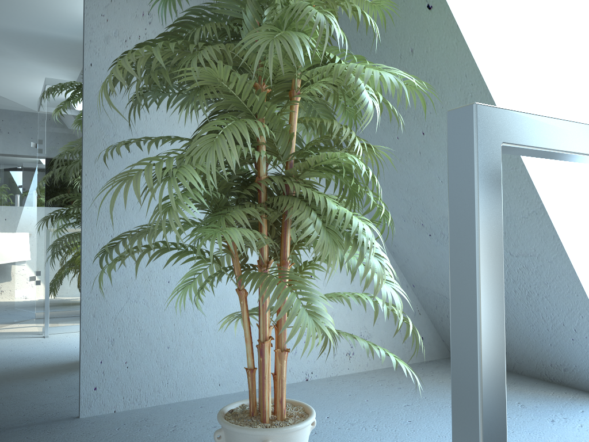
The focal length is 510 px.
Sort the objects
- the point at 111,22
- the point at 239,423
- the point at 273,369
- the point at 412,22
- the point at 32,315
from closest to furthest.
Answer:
the point at 239,423 → the point at 412,22 → the point at 32,315 → the point at 111,22 → the point at 273,369

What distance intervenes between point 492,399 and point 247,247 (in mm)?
1305

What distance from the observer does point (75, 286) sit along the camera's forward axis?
221 cm

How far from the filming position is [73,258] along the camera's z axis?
2214 mm

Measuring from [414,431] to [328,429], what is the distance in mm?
340

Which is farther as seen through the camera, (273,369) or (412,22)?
(273,369)

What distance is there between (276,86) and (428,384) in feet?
6.14

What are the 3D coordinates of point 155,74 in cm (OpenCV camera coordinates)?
(-35, -37, 128)

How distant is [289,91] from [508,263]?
148cm

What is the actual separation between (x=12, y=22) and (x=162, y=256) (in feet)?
3.83

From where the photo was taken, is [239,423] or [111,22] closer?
[239,423]

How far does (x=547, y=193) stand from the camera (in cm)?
205

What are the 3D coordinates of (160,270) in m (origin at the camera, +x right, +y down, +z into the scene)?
(-0.62, 0.23, 2.38)

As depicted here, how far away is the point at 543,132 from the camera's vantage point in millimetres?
424

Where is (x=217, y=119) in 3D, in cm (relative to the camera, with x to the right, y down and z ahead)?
(-19, -25, 128)

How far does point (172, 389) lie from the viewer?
239 centimetres

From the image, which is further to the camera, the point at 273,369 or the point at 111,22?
the point at 273,369

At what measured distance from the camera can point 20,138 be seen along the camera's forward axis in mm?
2128

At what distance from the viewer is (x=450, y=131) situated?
1.33 feet

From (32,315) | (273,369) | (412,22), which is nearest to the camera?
(412,22)

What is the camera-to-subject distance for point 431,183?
2439 millimetres

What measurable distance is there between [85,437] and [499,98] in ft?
6.73

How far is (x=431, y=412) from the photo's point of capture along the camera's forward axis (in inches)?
88.0
